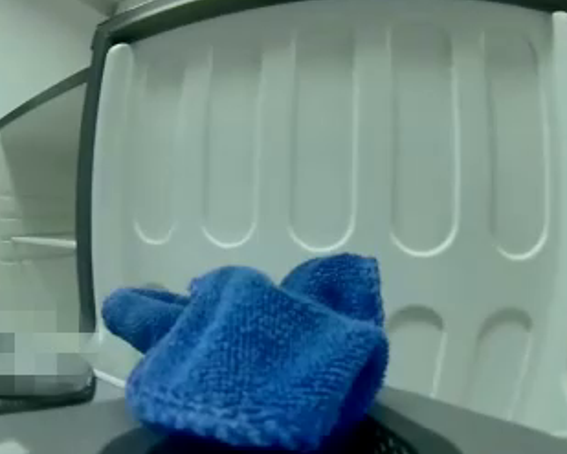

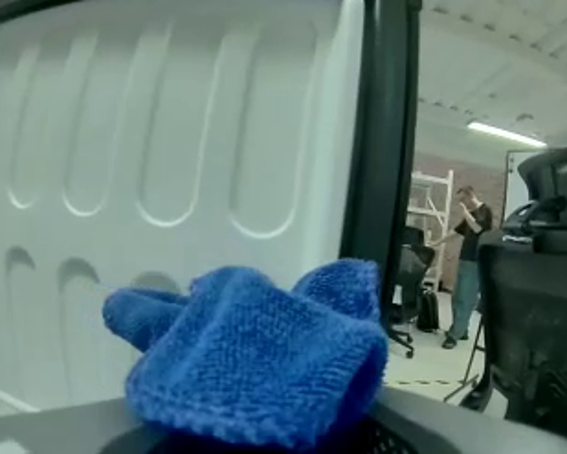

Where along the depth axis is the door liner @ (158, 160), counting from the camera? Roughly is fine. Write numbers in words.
one hundred sixty-six millimetres

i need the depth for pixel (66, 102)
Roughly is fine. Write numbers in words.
one hundred sixty-two millimetres

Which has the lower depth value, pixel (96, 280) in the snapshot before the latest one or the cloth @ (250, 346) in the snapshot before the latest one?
the cloth @ (250, 346) in the snapshot before the latest one

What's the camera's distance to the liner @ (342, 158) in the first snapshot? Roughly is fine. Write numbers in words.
one hundred fifty-six millimetres

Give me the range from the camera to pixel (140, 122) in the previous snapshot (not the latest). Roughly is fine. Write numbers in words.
one hundred ninety-three millimetres

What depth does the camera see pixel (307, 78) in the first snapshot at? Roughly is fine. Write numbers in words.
one hundred fifty-nine millimetres

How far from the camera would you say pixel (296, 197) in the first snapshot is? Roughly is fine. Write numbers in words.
one hundred sixty-three millimetres

